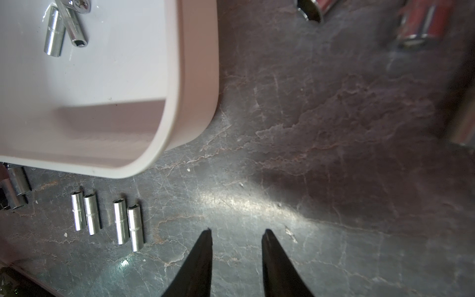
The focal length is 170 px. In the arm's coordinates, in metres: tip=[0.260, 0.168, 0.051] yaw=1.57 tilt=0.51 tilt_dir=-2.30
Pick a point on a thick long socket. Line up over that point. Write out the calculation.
Thick long socket: pixel (119, 203)
Going straight down, the gripper lands at: (255, 207)
Offset right in the picture ≈ -0.149 m
Offset up in the picture ≈ -0.020 m, after correcting for the viewing angle (in raw pixels, the point is above the landing spot)
Picture right, in the arm's axes = (cos(yaw), sin(yaw)) = (cos(1.57), sin(1.57)) = (0.001, 1.000)
Picture up, in the arm's axes = (-sin(yaw), cos(yaw)) = (-1.000, 0.001)
Move = offset right · picture right + offset up · picture up = -0.149 · (0.001, 1.000) + (-0.020) · (-1.000, 0.001) = (0.020, -0.149) m
Goal = tip + move = (0.260, 0.168) + (0.020, -0.149) = (0.280, 0.019) m
Length of the move = √(0.020² + (-0.149)²) = 0.150 m
Lined up before the move (within 0.02 m)? 0.150 ≥ 0.02, so no
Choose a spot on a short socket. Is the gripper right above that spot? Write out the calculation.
Short socket: pixel (89, 198)
Going straight down, the gripper lands at: (255, 207)
Offset right in the picture ≈ -0.202 m
Offset up in the picture ≈ -0.023 m, after correcting for the viewing angle (in raw pixels, the point is above the landing spot)
Picture right, in the arm's axes = (cos(yaw), sin(yaw)) = (cos(1.57), sin(1.57)) = (0.001, 1.000)
Picture up, in the arm's axes = (-sin(yaw), cos(yaw)) = (-1.000, 0.001)
Move = offset right · picture right + offset up · picture up = -0.202 · (0.001, 1.000) + (-0.023) · (-1.000, 0.001) = (0.023, -0.202) m
Goal = tip + move = (0.260, 0.168) + (0.023, -0.202) = (0.283, -0.034) m
Length of the move = √(0.023² + (-0.202)²) = 0.203 m
Lined up (within 0.02 m)? 0.203 ≥ 0.02, so no
